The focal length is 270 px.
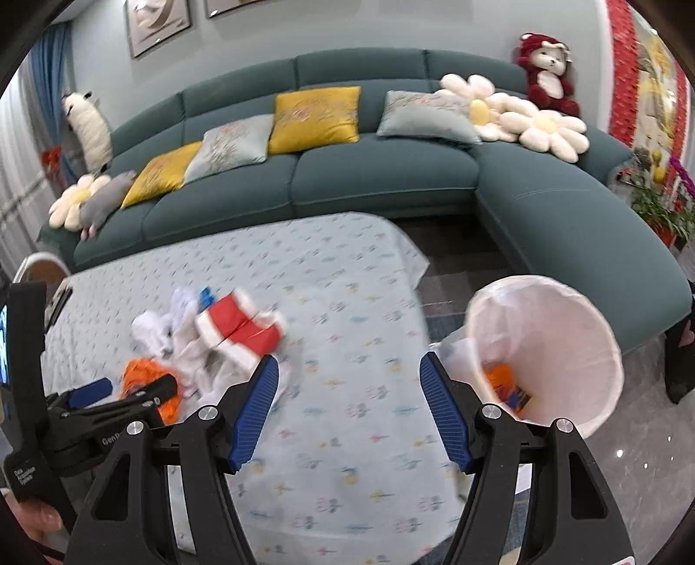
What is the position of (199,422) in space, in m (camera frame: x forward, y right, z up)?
(0.067, -0.046, -0.040)

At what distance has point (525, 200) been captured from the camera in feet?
2.05

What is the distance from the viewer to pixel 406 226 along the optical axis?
4.005 ft

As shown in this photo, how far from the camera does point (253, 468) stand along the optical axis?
0.22 metres

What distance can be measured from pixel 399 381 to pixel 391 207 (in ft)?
2.52

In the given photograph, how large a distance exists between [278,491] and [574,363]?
0.45 meters

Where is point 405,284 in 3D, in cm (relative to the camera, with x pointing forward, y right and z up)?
(38.3, 8.2, 1.1)

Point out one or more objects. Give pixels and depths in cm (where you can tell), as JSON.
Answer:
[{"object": "orange wrapper", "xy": [504, 383], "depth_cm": 42.1}, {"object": "person", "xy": [41, 520]}]

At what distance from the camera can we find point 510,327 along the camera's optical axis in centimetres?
37.7

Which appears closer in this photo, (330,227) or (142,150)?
(330,227)

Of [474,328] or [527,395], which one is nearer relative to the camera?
[474,328]

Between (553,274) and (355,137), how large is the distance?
88.5cm

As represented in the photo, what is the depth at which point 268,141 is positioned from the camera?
3.397 feet

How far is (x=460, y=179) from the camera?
2.771 feet

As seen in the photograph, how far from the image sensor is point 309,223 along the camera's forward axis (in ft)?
1.74

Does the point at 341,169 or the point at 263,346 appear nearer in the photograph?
the point at 263,346

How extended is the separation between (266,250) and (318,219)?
126 mm

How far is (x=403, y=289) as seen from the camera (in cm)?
37.6
